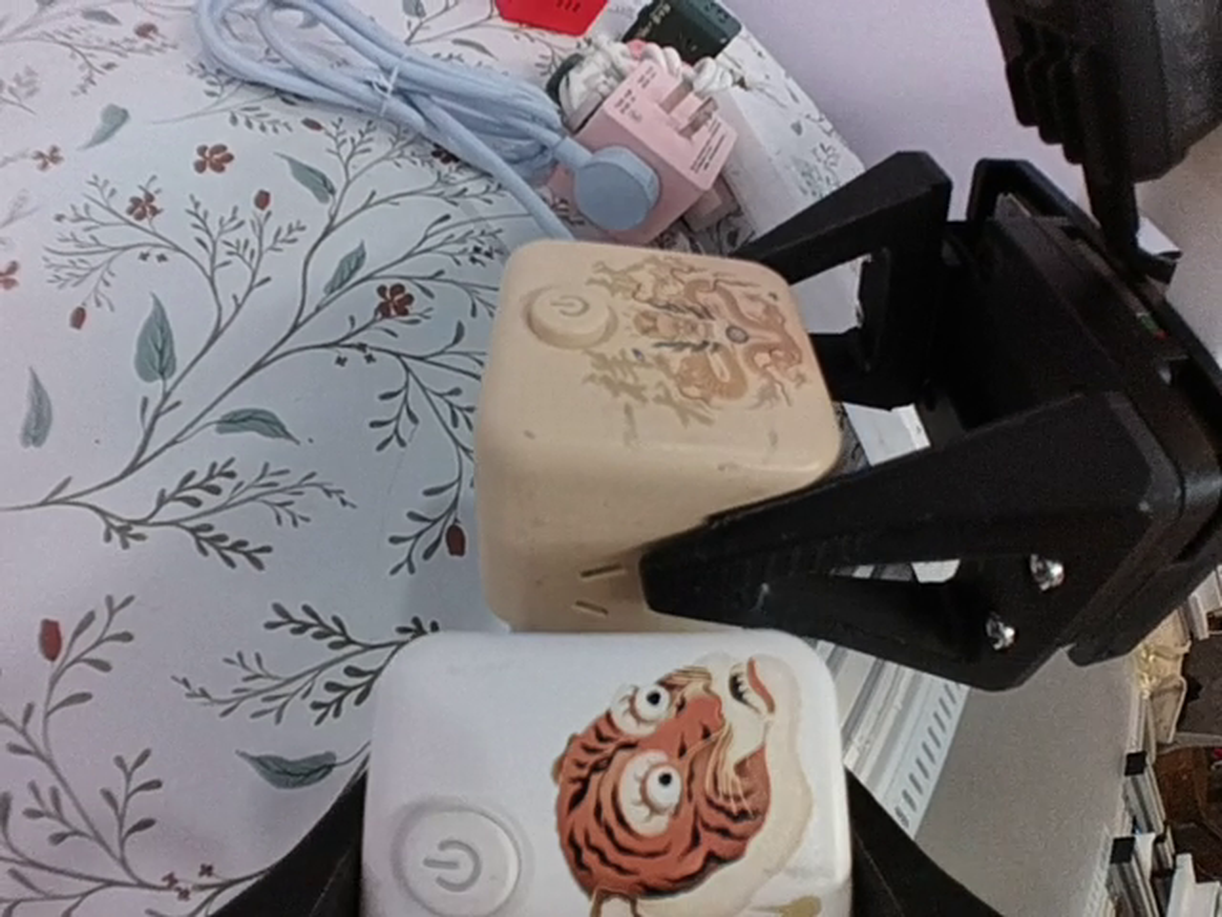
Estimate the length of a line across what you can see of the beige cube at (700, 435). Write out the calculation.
Real size ~ 5.4 cm
Edge pixels: (476, 435), (839, 435)
Size in the image = 839 - 476 = 363 px
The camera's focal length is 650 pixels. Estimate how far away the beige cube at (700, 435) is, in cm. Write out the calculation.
Depth = focal length * real size / size in the image = 650 * 5.4 / 363 = 9.7 cm
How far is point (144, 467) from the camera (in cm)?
16.1
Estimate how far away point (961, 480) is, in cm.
7.9
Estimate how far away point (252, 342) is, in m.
0.19
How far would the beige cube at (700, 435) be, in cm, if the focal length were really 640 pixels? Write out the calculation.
Depth = focal length * real size / size in the image = 640 * 5.4 / 363 = 9.5 cm
